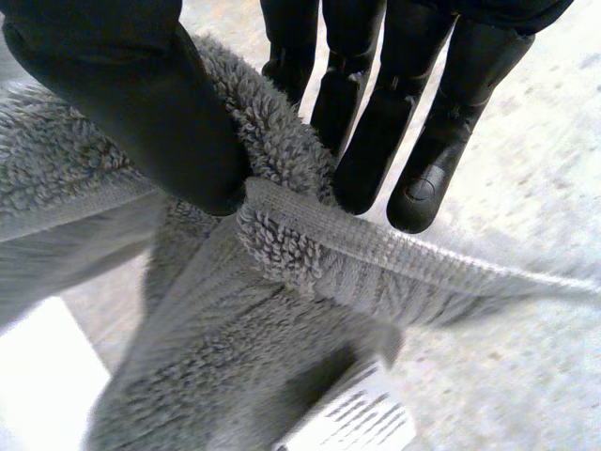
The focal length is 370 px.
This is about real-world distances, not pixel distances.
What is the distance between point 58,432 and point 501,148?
2.250 feet

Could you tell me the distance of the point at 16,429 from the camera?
387 mm

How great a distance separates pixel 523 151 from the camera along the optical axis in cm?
53.8

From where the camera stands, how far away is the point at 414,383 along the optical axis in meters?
0.498

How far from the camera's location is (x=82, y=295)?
602mm

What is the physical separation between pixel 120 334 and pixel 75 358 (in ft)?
0.222

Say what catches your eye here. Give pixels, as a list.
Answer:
- white printed label (352, 421)
- towel (236, 347)

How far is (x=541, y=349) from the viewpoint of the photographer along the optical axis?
482 mm

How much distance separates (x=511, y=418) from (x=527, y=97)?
45.5 centimetres

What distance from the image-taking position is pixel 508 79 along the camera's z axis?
0.565 m

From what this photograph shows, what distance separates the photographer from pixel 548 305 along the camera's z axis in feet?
1.611

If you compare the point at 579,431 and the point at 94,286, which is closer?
the point at 579,431

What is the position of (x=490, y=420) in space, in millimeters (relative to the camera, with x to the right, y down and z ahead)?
(251, 257, 475)

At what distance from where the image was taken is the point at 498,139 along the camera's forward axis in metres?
0.548

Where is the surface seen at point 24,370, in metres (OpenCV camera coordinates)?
(-0.332, 0.181, 0.446)

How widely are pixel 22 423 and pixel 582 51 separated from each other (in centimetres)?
88.4

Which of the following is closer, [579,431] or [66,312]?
[579,431]
